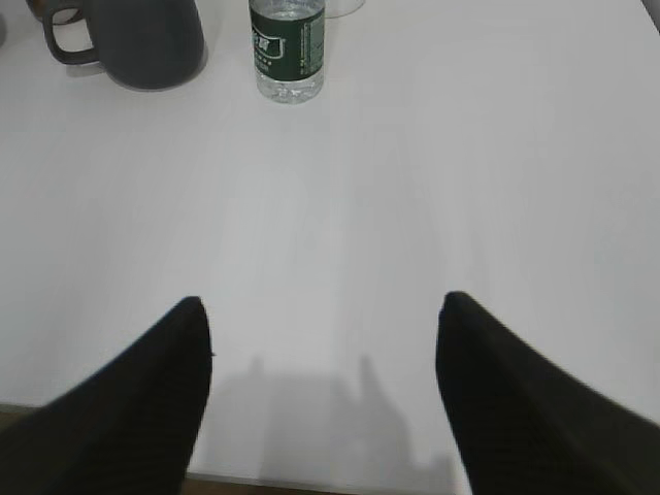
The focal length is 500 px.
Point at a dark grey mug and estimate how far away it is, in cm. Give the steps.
Location: (147, 41)
Edge pixels: (47, 44), (203, 44)
Size in pixels = 203 - 47 = 156 px
True size ≈ 12.1 cm
Distance = focal length * true size / size in pixels = 500 * 12.1 / 156 = 38.8 cm
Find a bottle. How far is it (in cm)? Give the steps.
Location: (287, 26)
Edge pixels: (255, 52), (323, 52)
Size in pixels = 323 - 255 = 68 px
True size ≈ 5.2 cm
Distance = focal length * true size / size in pixels = 500 * 5.2 / 68 = 38.2 cm
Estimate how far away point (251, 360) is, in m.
0.29
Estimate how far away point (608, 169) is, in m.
0.38
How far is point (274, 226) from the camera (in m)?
0.34
